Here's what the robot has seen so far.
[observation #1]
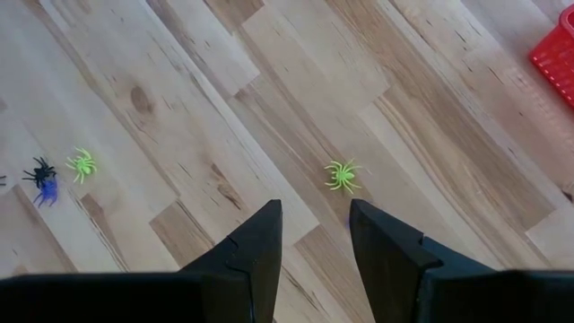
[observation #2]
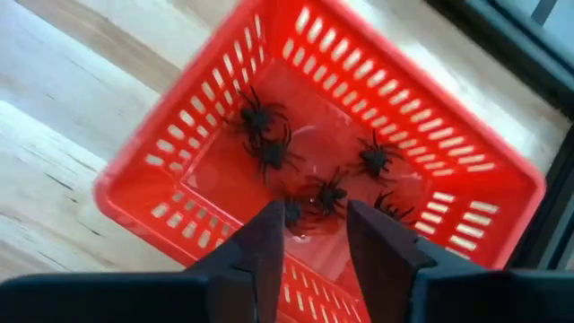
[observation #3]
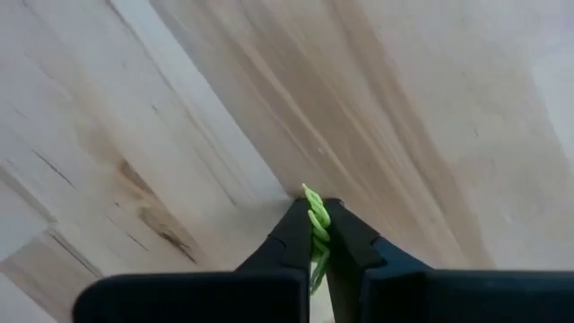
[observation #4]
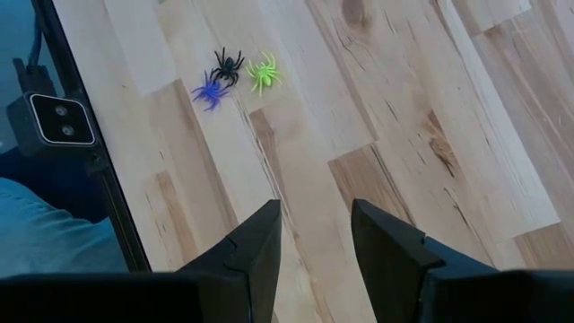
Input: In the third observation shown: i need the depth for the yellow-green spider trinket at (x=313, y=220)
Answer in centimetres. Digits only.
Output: 8.8
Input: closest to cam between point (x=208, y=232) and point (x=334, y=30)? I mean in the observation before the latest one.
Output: point (x=334, y=30)
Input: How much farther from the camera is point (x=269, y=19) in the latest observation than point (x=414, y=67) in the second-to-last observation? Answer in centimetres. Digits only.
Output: 15.1
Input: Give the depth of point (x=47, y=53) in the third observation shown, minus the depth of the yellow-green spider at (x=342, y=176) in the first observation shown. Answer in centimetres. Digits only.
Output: -16.7
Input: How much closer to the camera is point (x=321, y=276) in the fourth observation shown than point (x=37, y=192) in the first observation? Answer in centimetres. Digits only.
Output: 6.2
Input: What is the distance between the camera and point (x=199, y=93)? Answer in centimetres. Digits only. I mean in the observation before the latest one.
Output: 9.9
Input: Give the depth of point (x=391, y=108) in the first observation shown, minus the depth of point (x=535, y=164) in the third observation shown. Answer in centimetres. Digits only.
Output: 16.2
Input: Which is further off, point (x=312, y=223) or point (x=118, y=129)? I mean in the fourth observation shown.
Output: point (x=118, y=129)
